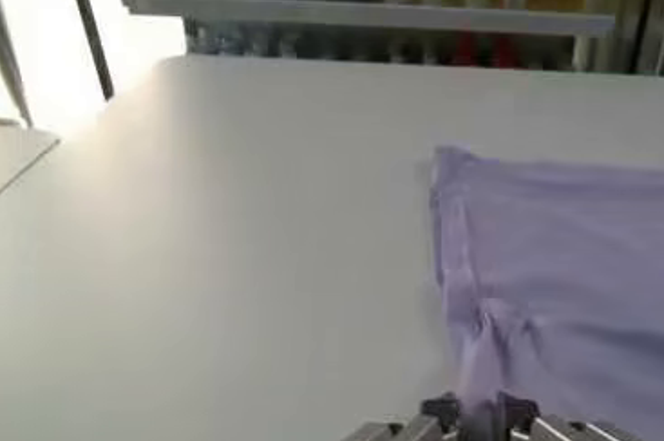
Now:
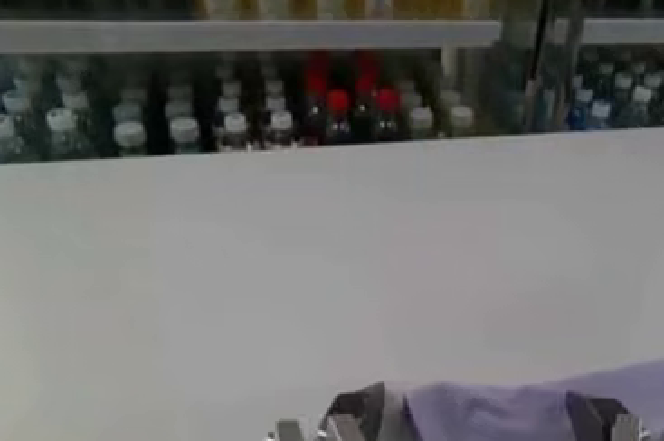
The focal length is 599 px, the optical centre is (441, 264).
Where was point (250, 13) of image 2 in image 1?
[417, 1]
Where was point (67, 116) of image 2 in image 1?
hidden
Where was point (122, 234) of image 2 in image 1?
[314, 88]
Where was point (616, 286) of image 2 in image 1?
[580, 141]
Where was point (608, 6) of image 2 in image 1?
out of view
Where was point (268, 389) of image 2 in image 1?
[371, 149]
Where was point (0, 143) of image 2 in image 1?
hidden
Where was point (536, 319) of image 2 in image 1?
[522, 146]
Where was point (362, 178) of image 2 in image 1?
[450, 80]
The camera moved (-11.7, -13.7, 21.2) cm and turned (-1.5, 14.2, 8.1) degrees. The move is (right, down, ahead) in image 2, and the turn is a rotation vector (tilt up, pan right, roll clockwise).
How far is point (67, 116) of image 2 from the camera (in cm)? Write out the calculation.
Match in image 1: hidden, so can't triangulate
Depth ~ 81.0 cm
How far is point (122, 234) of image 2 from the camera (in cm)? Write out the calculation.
Match in image 1: (314, 88)
Lens distortion: small
With the camera's turn undone = (314, 88) rotated by (1.5, -14.2, -8.1) degrees = (117, 86)
Parallax in y = 86 - 234 = -148 px
Pixels from centre = 86 - 264 = -178 px
Depth = (focal length * move down - pixels from centre * move ahead) / parallax = (599 * (-13.7) - (-178) * 21.2) / (-148) = (-8206.3 - (-3773.6)) / (-148) = -4432.7 / (-148) = 30.0 cm
